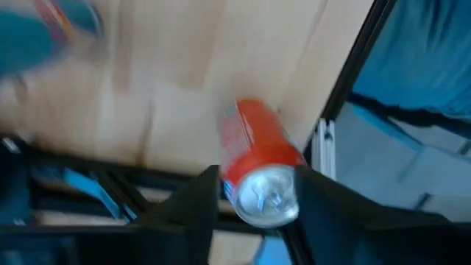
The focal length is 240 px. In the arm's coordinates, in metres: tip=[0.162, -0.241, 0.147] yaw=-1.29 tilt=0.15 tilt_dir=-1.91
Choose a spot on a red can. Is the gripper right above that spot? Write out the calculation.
Red can: pixel (259, 171)
Where the gripper would land: (228, 89)
Gap right in the picture ≈ 0.009 m
Gap up in the picture ≈ -0.023 m
Picture right, in the arm's axes = (cos(yaw), sin(yaw)) = (cos(-1.29), sin(-1.29)) = (0.277, -0.961)
Picture up, in the arm's axes = (-sin(yaw), cos(yaw)) = (0.961, 0.277)
Move = gap right × picture right + gap up × picture up = 0.009 × (0.277, -0.961) + (-0.023) × (0.961, 0.277) = (-0.020, -0.015) m
Goal = tip + move = (0.162, -0.241) + (-0.020, -0.015) = (0.142, -0.256) m
Length of the move = √((-0.020)² + (-0.015)²) = 0.025 m
Lined up (within 0.02 m)? 0.025 ≥ 0.02, so no
